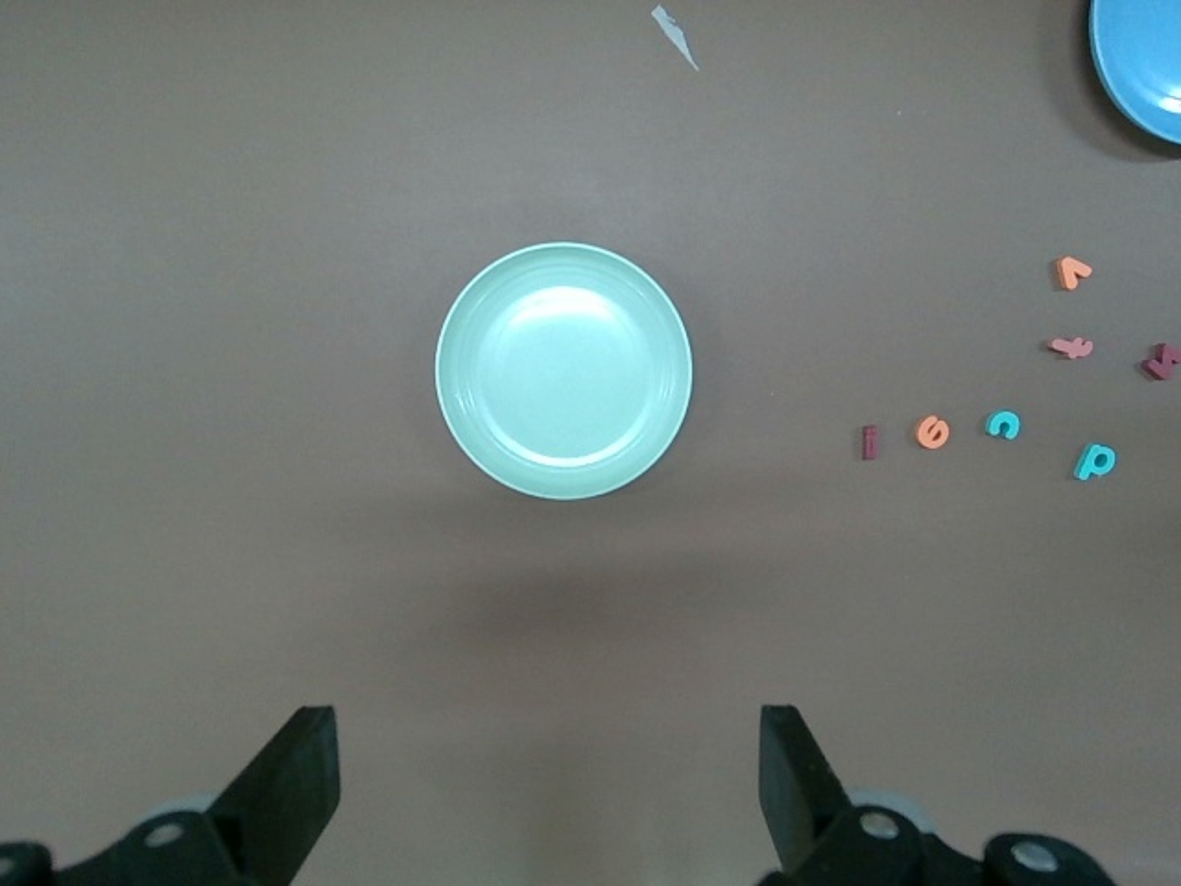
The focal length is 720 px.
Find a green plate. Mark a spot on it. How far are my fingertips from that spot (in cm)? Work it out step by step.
Where the fingertips would meet: at (551, 721), depth ≈ 16.4 cm
Green plate: at (563, 360), depth ≈ 57.0 cm
Forward = object depth - fingertip depth = 57.0 - 16.4 = 40.6 cm
Right of the fingertips ≈ -1.5 cm
Down from the fingertips ≈ -13.4 cm
Total distance = sqrt(forward^2 + right^2 + down^2) = sqrt(40.6^2 + (-1.5)^2 + (-13.4)^2) = 42.8 cm
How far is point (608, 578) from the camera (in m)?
0.604
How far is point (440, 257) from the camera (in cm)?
55.9
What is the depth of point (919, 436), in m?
0.586
